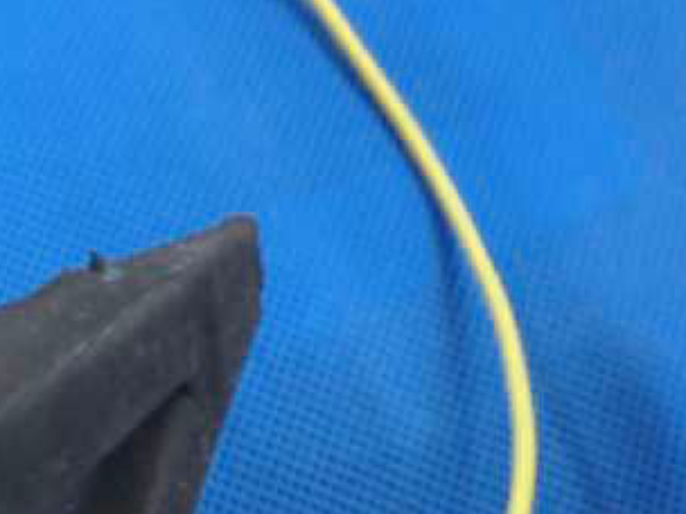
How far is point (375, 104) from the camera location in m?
0.186

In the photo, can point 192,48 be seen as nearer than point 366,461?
No

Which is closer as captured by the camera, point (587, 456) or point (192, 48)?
point (587, 456)

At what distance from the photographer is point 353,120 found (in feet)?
0.606

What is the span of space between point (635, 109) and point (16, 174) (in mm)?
79

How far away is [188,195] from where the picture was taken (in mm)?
179

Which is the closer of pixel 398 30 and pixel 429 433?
pixel 429 433

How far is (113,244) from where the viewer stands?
0.578ft

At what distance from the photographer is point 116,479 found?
13.2 centimetres

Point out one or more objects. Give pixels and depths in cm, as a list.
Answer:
- solder (445, 197): 17.7 cm

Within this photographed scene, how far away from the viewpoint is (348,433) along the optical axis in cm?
16.6

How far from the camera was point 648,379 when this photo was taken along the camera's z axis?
0.169 meters

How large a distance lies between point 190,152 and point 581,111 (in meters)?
0.051

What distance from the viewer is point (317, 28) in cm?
19.1

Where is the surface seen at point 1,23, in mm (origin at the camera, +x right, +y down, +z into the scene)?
(-44, -30, 190)

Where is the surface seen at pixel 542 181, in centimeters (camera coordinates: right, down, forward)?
(2.5, -1.0, 18.1)
